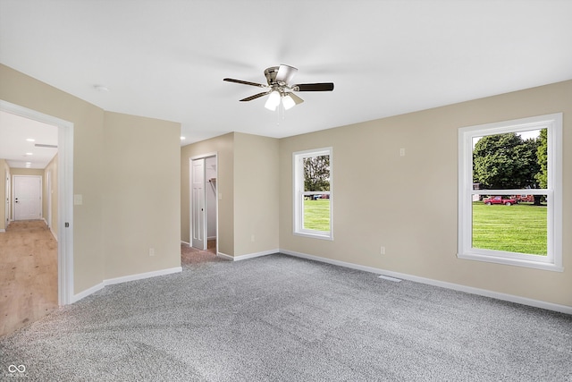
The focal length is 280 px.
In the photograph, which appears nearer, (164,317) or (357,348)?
(357,348)

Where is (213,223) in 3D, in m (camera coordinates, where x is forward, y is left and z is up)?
(7.95, 2.04, -0.90)

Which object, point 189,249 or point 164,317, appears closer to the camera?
point 164,317

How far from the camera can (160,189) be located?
4.57 m

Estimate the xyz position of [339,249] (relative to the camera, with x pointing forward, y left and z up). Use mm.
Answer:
(5141, -964, -1053)

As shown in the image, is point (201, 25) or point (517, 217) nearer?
point (201, 25)

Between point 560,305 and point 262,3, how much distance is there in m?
4.14

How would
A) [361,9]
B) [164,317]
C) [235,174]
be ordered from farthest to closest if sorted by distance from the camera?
[235,174], [164,317], [361,9]

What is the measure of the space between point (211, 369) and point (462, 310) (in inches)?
106

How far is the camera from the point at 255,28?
204cm

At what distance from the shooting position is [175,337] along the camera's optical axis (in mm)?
2529

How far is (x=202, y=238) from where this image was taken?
6387 millimetres

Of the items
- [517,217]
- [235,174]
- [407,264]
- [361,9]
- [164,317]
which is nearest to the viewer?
[361,9]

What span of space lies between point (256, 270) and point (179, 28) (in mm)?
3709

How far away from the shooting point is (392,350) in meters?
2.35

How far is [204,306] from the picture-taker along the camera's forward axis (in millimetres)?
3234

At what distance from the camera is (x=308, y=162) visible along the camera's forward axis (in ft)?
19.3

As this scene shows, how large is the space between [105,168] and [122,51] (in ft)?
7.30

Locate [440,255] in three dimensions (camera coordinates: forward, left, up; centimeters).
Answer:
(392, -213, -89)

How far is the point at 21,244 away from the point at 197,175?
14.9 ft

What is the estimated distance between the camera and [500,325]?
2785mm

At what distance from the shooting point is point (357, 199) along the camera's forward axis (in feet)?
16.0

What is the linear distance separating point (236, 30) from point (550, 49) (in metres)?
2.60
